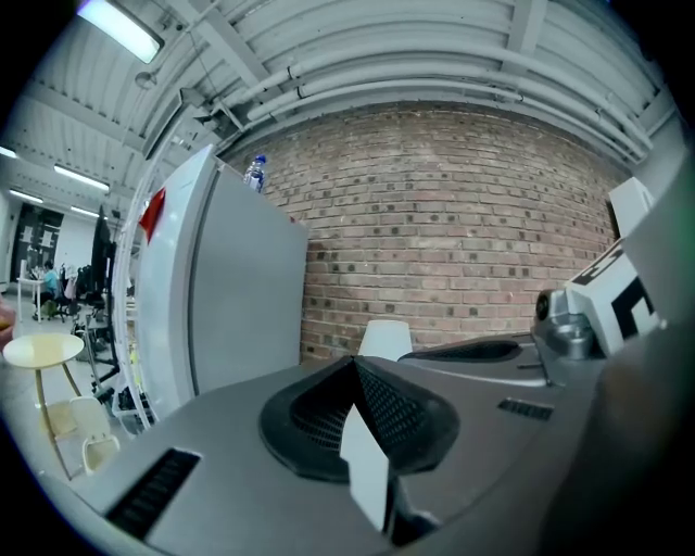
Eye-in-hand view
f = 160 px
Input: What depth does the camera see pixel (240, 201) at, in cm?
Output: 38.8
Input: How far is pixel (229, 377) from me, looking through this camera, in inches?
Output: 13.8
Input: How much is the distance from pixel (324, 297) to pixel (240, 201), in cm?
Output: 53.8
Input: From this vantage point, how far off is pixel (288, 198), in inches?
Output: 36.5
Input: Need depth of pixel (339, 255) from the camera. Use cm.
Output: 78.8
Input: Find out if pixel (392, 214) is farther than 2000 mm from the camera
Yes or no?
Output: no
